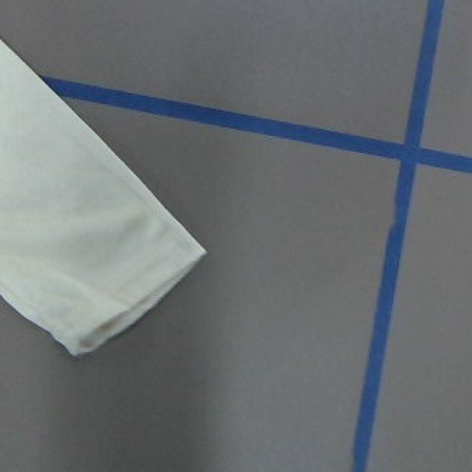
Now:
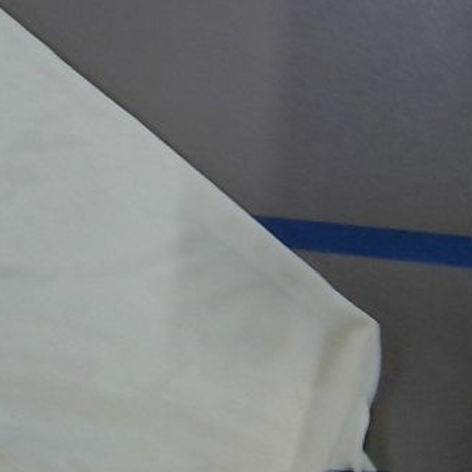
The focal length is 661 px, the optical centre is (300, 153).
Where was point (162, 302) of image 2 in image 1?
out of view
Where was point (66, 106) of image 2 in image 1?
out of view
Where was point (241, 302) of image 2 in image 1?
[28, 121]
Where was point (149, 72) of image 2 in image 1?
out of view
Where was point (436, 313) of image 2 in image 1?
[134, 134]
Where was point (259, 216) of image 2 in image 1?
[43, 75]
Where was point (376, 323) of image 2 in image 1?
[102, 137]
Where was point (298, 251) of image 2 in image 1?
[63, 96]
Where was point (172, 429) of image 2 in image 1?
out of view
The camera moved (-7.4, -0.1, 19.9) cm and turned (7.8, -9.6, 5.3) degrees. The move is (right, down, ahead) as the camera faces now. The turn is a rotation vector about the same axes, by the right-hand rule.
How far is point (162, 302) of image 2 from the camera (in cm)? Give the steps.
In image 1: out of view, so can't triangulate
Depth by eye ≈ 22.2 cm
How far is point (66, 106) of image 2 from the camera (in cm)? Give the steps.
In image 1: out of view, so can't triangulate
Depth by eye ≈ 24.0 cm
